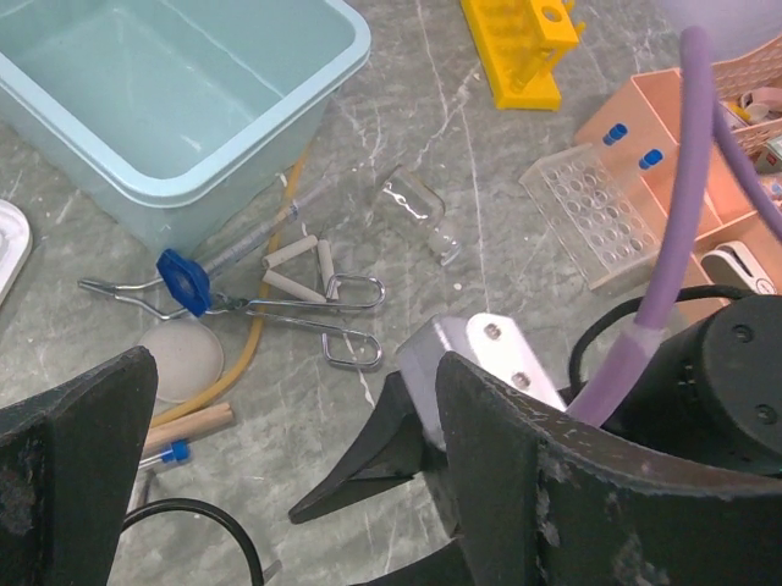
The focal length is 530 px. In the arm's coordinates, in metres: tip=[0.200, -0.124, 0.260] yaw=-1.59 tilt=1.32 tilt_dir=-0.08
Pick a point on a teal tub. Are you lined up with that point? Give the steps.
Teal tub: pixel (164, 94)
Going straight down, the gripper lands at: (228, 463)
Error right in the picture ≈ -0.083 m
Error up in the picture ≈ 0.321 m
Picture right, in the arm's axes = (cos(yaw), sin(yaw)) = (cos(-1.59), sin(-1.59)) = (-0.019, -1.000)
Picture up, in the arm's axes = (-sin(yaw), cos(yaw)) = (1.000, -0.019)
Move = error right * picture right + error up * picture up = -0.083 * (-0.019, -1.000) + 0.321 * (1.000, -0.019) = (0.323, 0.077) m
New position = tip + move = (0.200, -0.124) + (0.323, 0.077) = (0.523, -0.047) m
Distance to move = sqrt(0.323^2 + 0.077^2) = 0.332 m
Lined up (within 0.02 m)? 0.332 >= 0.02, so no
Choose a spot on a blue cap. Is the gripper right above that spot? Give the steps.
Blue cap: pixel (186, 280)
Going straight down, the gripper lands at: (228, 463)
Error right in the picture ≈ -0.042 m
Error up in the picture ≈ 0.122 m
Picture right, in the arm's axes = (cos(yaw), sin(yaw)) = (cos(-1.59), sin(-1.59)) = (-0.019, -1.000)
Picture up, in the arm's axes = (-sin(yaw), cos(yaw)) = (1.000, -0.019)
Move = error right * picture right + error up * picture up = -0.042 * (-0.019, -1.000) + 0.122 * (1.000, -0.019) = (0.123, 0.040) m
New position = tip + move = (0.200, -0.124) + (0.123, 0.040) = (0.323, -0.084) m
Distance to move = sqrt(0.123^2 + 0.040^2) = 0.129 m
Lined up (within 0.02 m)? 0.129 >= 0.02, so no
